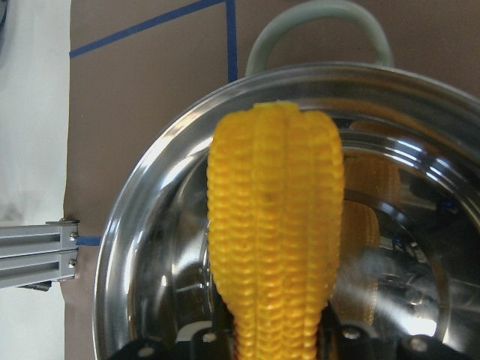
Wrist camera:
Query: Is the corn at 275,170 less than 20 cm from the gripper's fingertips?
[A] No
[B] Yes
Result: B
